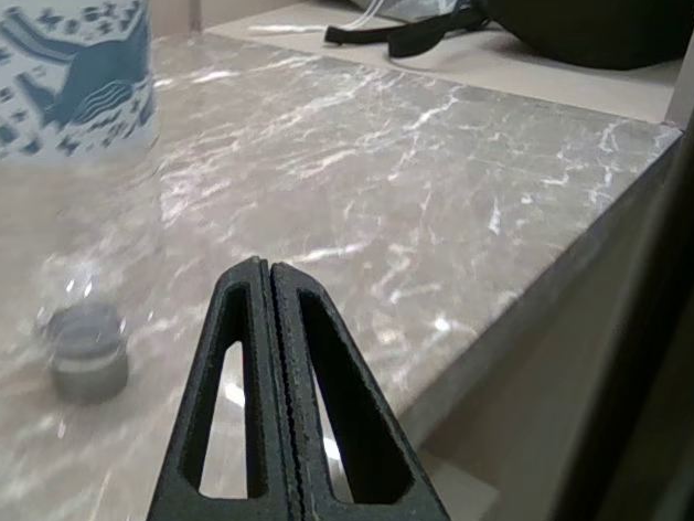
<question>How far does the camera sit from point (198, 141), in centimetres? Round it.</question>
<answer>53 centimetres</answer>
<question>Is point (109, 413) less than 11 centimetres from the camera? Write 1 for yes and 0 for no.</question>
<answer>0</answer>
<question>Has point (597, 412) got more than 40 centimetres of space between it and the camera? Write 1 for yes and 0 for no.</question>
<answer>1</answer>
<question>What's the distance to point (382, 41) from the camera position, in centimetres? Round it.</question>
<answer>78 centimetres</answer>
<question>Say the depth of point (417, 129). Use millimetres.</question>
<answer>569 millimetres</answer>
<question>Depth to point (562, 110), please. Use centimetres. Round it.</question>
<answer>62 centimetres</answer>
